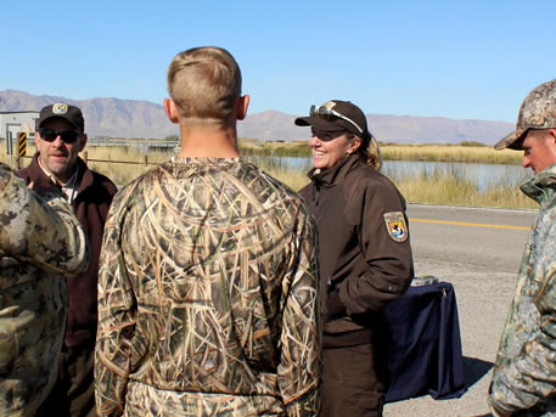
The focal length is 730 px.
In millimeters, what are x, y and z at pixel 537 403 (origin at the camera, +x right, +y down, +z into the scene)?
(786, 589, 2287)

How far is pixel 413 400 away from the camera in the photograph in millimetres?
5273

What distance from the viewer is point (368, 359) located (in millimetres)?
3172

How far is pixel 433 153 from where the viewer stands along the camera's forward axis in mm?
62106

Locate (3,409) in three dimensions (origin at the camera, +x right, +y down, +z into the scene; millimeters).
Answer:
(-890, 647, 2374)

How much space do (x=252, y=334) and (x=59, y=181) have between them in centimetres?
214

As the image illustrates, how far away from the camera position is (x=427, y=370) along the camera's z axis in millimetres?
4934

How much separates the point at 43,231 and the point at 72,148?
151 cm

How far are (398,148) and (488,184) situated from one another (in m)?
51.9

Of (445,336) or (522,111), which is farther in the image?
(445,336)

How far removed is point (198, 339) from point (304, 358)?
29 centimetres

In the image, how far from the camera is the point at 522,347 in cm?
232

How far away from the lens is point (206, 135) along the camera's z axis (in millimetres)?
1928

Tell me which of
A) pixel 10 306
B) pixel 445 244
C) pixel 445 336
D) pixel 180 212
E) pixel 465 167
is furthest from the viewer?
pixel 465 167

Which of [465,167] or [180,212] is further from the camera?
[465,167]

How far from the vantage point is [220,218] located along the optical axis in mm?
1853

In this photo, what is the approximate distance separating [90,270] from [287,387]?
5.68 feet

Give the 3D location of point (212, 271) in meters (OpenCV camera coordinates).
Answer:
(-0.17, 0.16, 1.86)

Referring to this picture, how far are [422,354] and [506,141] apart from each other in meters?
2.45

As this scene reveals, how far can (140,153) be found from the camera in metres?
30.1

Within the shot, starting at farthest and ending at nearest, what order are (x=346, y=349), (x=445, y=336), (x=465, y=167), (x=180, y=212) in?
(x=465, y=167)
(x=445, y=336)
(x=346, y=349)
(x=180, y=212)

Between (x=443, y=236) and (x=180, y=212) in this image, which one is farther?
(x=443, y=236)

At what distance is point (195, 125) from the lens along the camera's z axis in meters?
1.92
